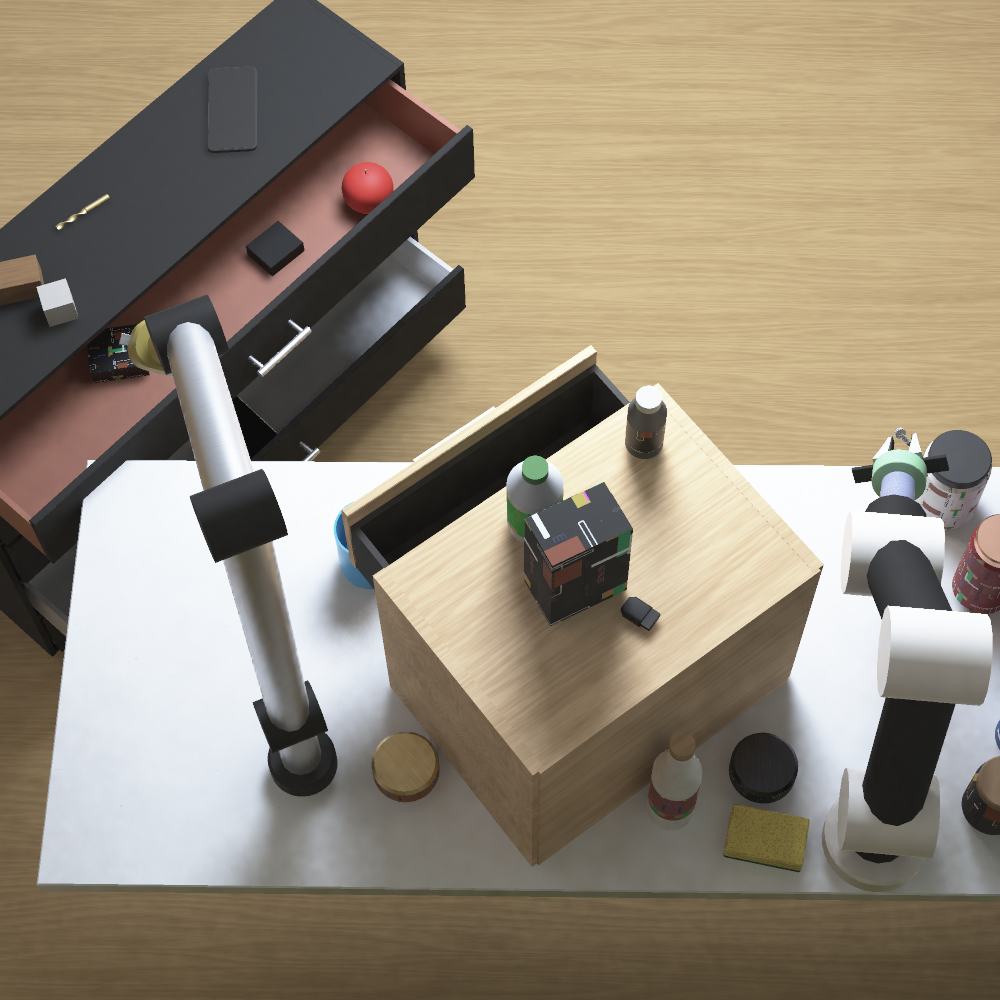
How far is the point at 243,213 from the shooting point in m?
3.118

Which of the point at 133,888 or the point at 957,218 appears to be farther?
the point at 957,218

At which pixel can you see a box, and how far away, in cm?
(577, 553), 220.8 cm

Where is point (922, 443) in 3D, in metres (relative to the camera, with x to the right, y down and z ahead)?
(0.729, -0.097, 3.555)

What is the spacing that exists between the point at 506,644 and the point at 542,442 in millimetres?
368

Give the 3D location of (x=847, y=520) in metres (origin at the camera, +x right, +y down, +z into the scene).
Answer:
(0.416, 0.025, 2.464)

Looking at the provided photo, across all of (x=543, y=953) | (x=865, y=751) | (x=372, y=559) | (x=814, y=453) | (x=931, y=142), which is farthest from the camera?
(x=931, y=142)

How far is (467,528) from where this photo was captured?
2.402 m

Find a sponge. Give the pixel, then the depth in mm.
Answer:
(766, 838), 2556 mm

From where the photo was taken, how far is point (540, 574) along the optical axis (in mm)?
2273

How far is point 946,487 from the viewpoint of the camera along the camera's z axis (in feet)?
8.776

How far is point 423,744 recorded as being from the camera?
2607mm

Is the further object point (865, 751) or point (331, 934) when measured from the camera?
point (331, 934)

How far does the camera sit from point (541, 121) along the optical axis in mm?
3874

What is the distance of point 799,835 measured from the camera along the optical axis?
2.557 metres

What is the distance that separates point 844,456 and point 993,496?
75.5cm

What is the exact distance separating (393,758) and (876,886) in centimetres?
61.8

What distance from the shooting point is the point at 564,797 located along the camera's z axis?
2.405m

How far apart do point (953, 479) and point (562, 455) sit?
55.6cm
